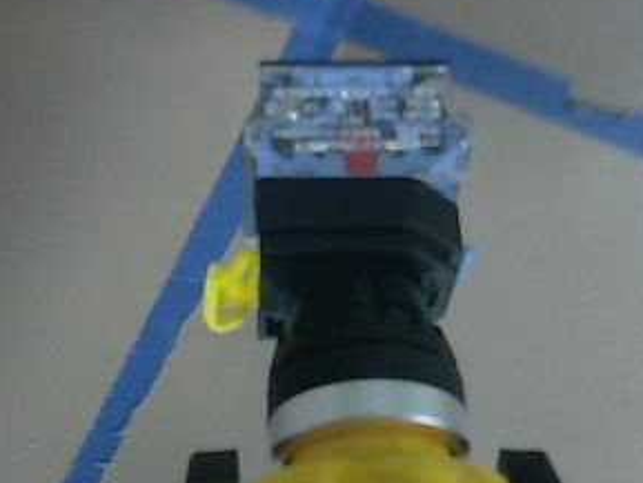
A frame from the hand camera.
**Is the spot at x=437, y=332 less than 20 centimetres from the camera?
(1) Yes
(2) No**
1

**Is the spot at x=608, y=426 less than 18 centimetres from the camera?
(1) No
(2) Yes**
1

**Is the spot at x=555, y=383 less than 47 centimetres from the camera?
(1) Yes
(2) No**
1

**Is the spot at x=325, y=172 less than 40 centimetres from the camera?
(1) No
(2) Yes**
2

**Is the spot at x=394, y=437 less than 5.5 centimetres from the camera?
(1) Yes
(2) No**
2

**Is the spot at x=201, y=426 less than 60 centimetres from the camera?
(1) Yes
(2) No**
1

